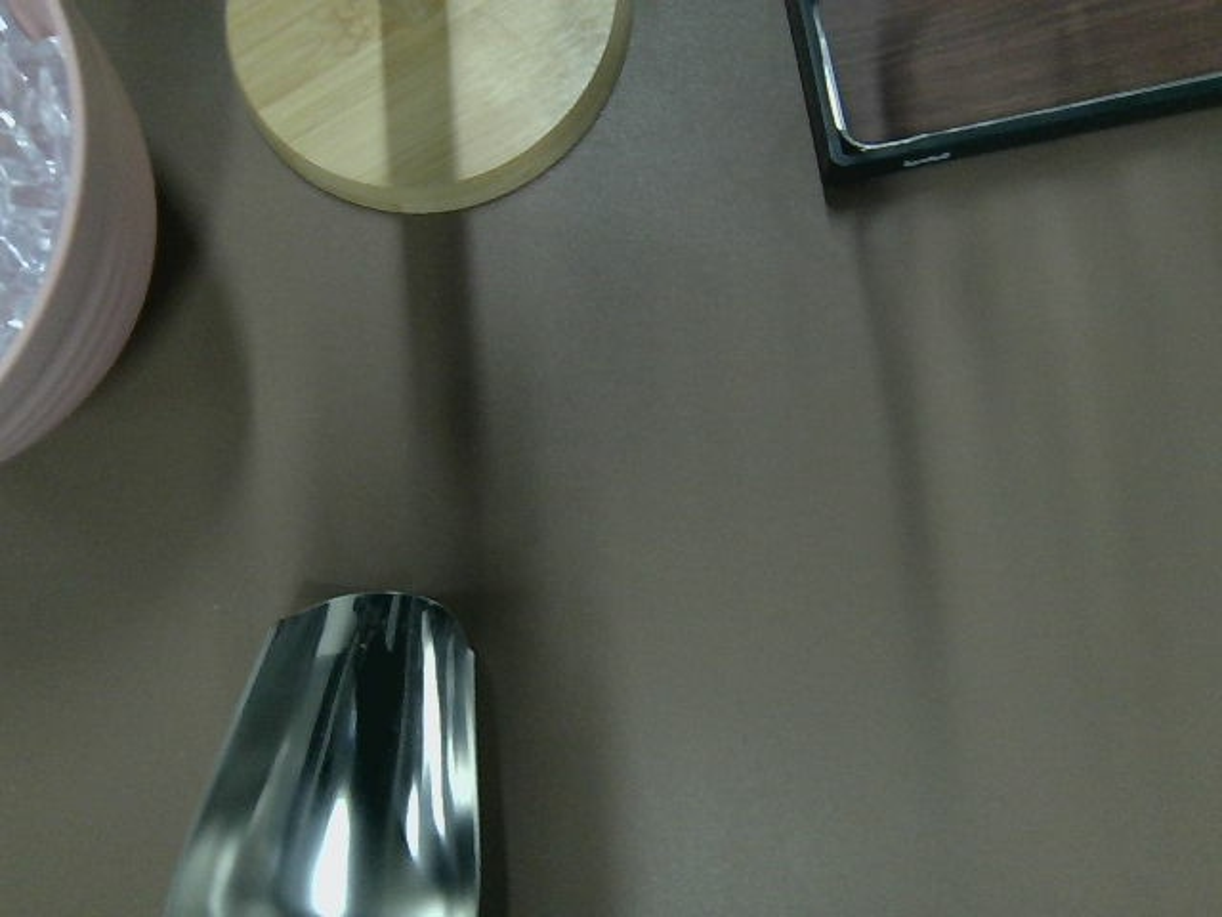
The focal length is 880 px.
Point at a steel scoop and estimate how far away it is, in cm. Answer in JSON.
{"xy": [337, 705], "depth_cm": 28.8}
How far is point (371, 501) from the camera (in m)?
0.318
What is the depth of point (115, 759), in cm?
31.8
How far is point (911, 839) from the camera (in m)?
0.296
